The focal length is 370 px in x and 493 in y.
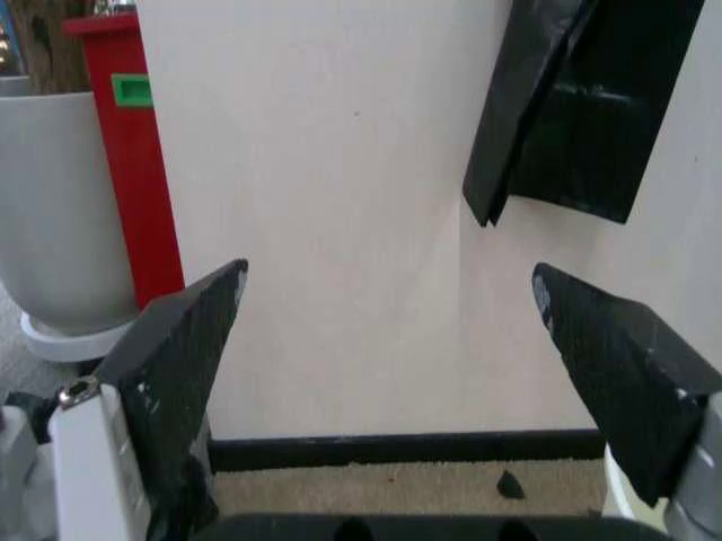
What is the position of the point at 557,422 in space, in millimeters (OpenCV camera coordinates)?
(374, 212, 676)

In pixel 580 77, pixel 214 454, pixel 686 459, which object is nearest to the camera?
pixel 686 459

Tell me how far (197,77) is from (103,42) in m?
0.239

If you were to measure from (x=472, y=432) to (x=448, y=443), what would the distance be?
4.7 centimetres

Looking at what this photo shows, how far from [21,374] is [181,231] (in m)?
0.677

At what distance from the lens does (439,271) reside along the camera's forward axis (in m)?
0.578

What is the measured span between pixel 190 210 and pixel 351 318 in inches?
11.03

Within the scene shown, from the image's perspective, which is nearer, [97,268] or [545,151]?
[545,151]

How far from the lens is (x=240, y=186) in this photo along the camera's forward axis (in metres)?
0.530

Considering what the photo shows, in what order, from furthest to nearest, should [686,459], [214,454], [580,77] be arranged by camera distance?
[214,454] → [580,77] → [686,459]

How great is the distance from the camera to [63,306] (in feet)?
2.594

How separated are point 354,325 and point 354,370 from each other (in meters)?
0.069

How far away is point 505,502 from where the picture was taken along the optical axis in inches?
25.06

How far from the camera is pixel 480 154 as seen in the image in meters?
0.500

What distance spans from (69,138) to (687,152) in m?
1.018

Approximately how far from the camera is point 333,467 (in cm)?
69.1

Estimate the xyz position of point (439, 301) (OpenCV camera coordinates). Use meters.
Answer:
(0.133, 0.037, 0.595)

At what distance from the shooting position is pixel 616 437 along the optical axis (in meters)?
0.094

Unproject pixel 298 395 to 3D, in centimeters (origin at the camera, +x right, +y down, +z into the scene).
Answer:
(-10.8, 16.7, 65.4)

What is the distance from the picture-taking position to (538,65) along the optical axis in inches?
15.89

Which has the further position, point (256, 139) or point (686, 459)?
point (256, 139)

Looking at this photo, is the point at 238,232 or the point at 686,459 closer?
the point at 686,459

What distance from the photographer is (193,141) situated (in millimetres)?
513
